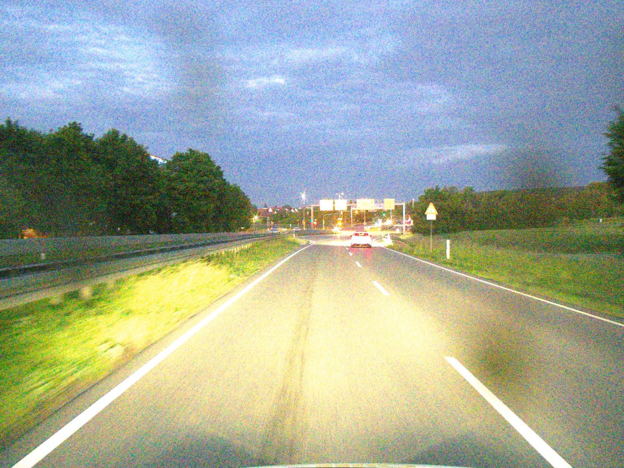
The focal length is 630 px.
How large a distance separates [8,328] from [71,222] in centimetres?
6199

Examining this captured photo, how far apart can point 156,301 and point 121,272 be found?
30.7 inches

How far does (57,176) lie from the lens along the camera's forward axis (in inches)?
2534

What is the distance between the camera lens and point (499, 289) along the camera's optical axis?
1684 cm

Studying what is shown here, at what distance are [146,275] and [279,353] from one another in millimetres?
6161

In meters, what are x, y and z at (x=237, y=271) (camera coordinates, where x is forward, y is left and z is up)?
(21.92, 2.58, -1.23)

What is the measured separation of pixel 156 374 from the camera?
22.0 ft

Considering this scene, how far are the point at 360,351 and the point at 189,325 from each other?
3.31 m

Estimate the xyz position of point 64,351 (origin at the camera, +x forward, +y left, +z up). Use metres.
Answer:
(7.05, 2.73, -1.23)

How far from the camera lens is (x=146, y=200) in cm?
8017

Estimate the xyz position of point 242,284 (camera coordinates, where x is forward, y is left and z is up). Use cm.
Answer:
(1799, 196, -136)

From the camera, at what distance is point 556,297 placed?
15112 mm

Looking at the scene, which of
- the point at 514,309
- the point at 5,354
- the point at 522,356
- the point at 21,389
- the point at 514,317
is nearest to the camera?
the point at 21,389

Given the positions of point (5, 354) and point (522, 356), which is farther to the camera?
point (522, 356)

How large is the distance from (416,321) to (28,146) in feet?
198

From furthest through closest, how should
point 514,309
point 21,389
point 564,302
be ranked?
point 564,302 → point 514,309 → point 21,389

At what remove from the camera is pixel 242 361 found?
7.40 m

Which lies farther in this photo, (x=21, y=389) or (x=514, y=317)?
(x=514, y=317)

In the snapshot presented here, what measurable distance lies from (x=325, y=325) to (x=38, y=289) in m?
4.41

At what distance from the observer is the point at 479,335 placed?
9448 millimetres

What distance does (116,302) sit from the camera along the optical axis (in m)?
10.4

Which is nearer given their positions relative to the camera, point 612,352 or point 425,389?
point 425,389

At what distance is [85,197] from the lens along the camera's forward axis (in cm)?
6547
